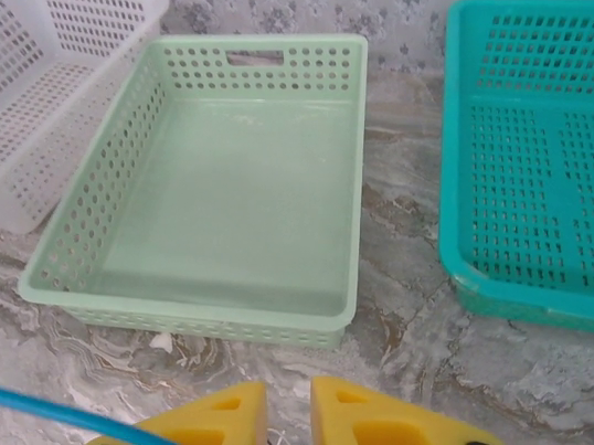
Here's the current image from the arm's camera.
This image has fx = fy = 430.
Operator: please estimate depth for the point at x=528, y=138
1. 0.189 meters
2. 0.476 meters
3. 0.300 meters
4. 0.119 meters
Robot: 2. 0.476 meters
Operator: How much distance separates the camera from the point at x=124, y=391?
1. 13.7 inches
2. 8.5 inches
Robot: 1. 13.7 inches
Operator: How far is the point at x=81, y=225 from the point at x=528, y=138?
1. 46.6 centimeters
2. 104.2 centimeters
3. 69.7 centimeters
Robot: 1. 46.6 centimeters
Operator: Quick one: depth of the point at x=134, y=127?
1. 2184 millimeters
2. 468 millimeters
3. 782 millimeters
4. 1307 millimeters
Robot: 2. 468 millimeters
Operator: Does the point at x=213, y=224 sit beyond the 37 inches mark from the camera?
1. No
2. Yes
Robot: 1. No
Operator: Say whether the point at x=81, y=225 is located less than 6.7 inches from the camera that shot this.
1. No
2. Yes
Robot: 1. No
